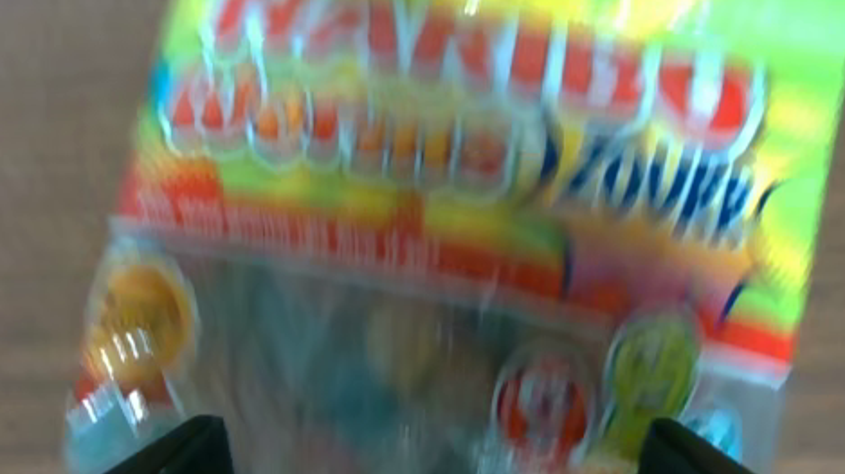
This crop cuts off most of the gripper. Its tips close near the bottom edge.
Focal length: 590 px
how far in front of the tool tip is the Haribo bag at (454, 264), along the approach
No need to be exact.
The Haribo bag at (454, 264) is 2 cm ahead.
